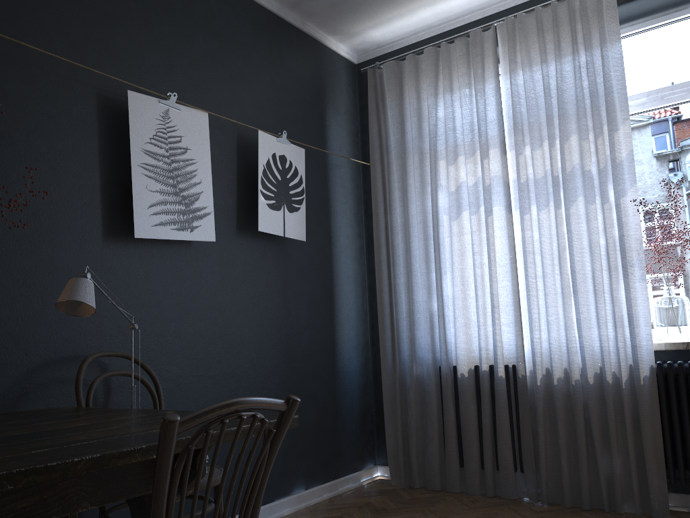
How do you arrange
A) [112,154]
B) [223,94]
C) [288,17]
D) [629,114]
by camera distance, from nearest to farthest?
[112,154], [223,94], [629,114], [288,17]

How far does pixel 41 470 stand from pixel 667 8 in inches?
151

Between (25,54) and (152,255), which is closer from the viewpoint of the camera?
(25,54)

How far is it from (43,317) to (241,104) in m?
1.64

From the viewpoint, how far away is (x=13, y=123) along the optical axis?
7.54 ft

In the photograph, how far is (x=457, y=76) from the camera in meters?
3.77

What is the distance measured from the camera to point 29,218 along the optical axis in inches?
91.0

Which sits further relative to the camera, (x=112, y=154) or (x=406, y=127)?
(x=406, y=127)

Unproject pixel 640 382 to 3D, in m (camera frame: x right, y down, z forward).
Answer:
(1.47, 0.57, 2.97)

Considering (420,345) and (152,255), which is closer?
(152,255)

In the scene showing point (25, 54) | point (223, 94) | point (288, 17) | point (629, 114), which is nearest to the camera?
point (25, 54)

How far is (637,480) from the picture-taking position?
295 centimetres

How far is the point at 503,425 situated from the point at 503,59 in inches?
84.3

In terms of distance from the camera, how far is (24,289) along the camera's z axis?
2.27 metres

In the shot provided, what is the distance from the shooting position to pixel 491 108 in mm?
3619

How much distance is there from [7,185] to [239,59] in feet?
5.19

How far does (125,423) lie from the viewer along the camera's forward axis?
156cm

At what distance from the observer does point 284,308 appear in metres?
3.46

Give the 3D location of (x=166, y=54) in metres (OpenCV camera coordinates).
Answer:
(-0.88, -1.06, 2.96)

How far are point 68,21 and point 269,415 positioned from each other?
1976mm

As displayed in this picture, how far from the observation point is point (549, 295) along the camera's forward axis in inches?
128

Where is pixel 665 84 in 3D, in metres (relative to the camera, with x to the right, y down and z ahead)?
(1.82, -1.04, 3.40)

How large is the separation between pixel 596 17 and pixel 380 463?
9.89ft
